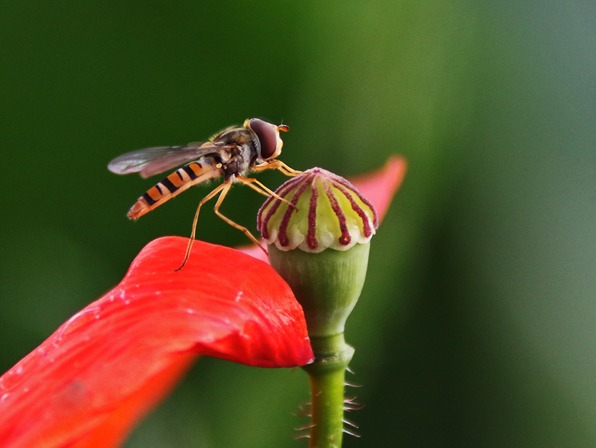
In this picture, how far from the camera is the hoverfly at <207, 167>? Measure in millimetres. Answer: 74
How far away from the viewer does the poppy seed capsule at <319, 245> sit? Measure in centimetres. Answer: 6.2
